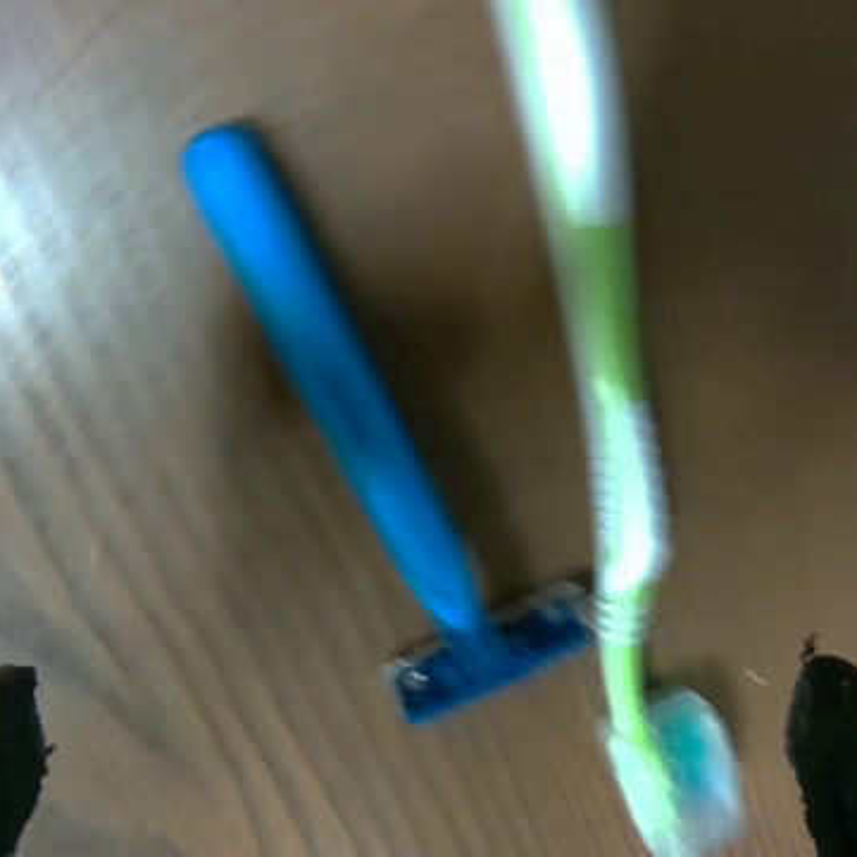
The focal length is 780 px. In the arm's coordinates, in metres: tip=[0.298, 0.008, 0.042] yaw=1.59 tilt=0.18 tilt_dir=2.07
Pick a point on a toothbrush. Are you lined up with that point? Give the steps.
Toothbrush: at (667, 736)
Spot straight below the gripper: (350, 499)
Gap right in the picture ≈ 0.067 m
Gap up in the picture ≈ -0.055 m
Picture right, in the arm's axes = (cos(yaw), sin(yaw)) = (cos(1.59), sin(1.59)) = (-0.019, 1.000)
Picture up, in the arm's axes = (-sin(yaw), cos(yaw)) = (-1.000, -0.019)
Move = gap right × picture right + gap up × picture up = 0.067 × (-0.019, 1.000) + (-0.055) × (-1.000, -0.019) = (0.054, 0.068) m
New position = tip + move = (0.298, 0.008) + (0.054, 0.068) = (0.352, 0.076) m
Length of the move = √(0.054² + 0.068²) = 0.087 m
Lined up (within 0.02 m)? 0.087 ≥ 0.02, so no
